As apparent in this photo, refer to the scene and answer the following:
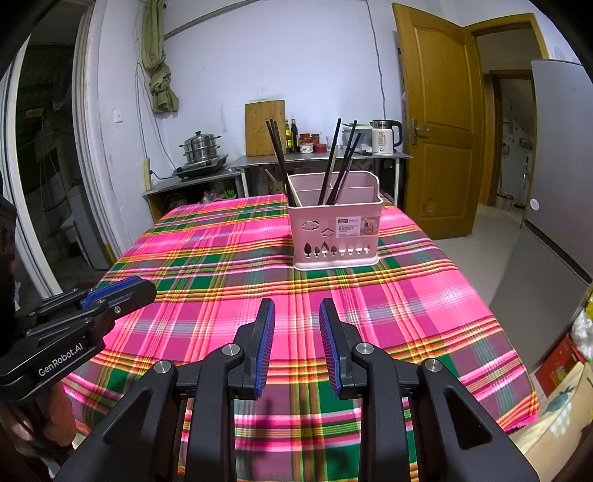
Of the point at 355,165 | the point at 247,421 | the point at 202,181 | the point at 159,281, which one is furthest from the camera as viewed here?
the point at 355,165

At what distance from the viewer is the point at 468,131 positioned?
4.051ft

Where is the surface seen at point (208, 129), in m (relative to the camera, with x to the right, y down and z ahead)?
(-0.704, -0.968, 1.578)

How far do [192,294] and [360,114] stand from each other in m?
1.794

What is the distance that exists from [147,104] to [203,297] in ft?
5.754

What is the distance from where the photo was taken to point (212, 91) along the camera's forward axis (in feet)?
4.640

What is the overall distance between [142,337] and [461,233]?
230.6 cm

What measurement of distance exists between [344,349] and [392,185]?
66.08 inches

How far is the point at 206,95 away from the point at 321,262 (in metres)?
1.803

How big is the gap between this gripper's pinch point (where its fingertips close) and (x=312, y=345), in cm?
14.5

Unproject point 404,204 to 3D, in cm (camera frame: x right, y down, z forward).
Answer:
(82.0, -33.3, 155.4)

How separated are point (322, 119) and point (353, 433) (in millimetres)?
1849

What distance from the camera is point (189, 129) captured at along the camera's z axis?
5.113 feet

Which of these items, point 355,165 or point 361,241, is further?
point 355,165

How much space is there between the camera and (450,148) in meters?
1.316

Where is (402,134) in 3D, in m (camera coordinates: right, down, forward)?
(0.767, -0.817, 1.352)

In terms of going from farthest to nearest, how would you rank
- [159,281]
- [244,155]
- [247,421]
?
[244,155]
[159,281]
[247,421]

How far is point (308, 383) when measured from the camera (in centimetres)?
20.9

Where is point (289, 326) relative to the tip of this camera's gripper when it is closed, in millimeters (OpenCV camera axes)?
(-8, 61, 151)

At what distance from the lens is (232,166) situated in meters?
1.327

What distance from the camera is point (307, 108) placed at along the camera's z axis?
5.004ft

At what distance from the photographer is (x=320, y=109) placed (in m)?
1.529

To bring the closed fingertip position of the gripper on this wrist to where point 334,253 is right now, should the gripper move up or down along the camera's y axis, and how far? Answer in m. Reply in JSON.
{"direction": "up", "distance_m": 0.029}

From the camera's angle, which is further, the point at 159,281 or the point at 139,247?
the point at 139,247

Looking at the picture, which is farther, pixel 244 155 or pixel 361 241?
pixel 244 155

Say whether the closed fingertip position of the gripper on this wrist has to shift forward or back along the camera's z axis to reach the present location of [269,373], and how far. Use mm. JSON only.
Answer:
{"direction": "forward", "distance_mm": 93}

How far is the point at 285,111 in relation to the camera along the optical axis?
1534 millimetres
